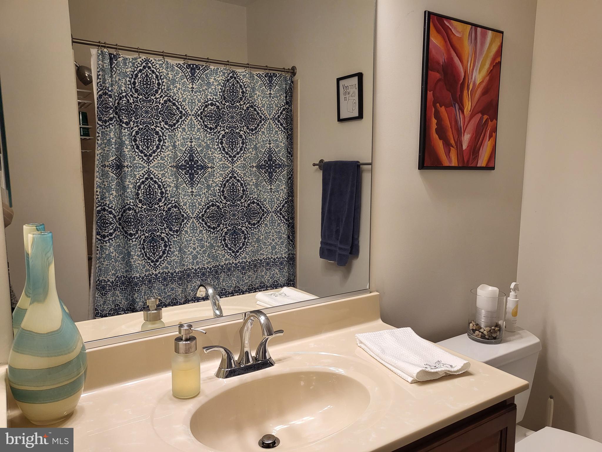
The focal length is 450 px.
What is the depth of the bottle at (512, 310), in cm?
179.3
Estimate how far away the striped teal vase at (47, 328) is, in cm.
92.5
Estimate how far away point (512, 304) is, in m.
1.772
